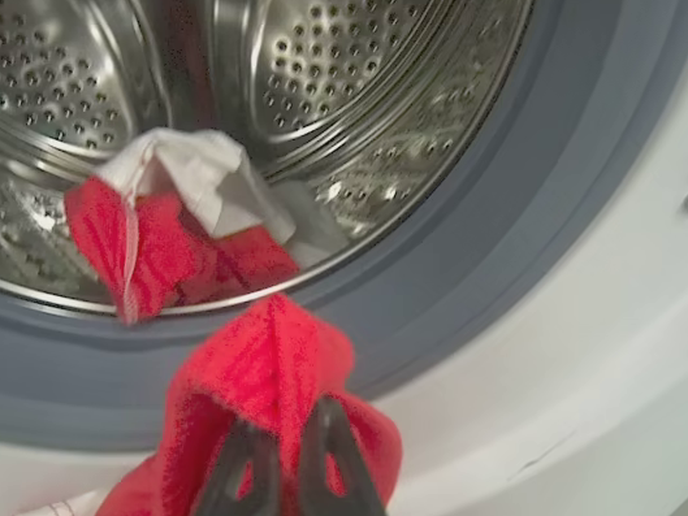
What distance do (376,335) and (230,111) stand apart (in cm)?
33.9

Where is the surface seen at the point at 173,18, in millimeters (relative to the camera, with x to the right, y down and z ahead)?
(-133, -183, 515)

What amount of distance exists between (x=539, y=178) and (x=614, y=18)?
0.054m

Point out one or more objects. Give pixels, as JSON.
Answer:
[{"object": "red garment", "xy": [260, 367]}]

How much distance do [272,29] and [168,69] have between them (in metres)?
0.089

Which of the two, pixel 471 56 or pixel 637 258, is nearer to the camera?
pixel 637 258

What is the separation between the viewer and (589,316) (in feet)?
0.898

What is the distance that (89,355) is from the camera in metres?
0.280

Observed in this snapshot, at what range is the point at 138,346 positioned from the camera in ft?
0.960

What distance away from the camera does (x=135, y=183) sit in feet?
0.976

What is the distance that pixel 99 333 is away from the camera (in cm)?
29.6

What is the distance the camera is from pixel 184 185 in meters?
0.309

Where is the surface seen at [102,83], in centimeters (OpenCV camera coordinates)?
(-19.8, -14.1, 53.0)

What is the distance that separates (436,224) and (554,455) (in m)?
0.124

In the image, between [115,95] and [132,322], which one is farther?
[115,95]

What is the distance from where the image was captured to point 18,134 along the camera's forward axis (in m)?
0.536

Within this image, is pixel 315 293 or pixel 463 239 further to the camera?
pixel 315 293

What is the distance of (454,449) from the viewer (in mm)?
309
